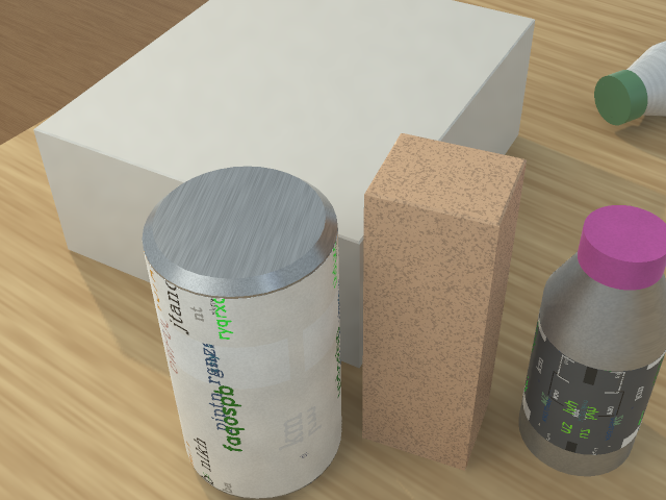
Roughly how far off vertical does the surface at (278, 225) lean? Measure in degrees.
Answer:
Roughly 90°.
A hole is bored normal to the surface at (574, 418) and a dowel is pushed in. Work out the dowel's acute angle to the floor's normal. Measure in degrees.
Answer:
Roughly 90°.
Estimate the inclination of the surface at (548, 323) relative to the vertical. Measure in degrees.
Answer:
Roughly 1°.
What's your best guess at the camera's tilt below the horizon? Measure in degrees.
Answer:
Roughly 42°.
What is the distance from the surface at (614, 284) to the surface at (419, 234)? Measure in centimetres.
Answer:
Roughly 7 centimeters.
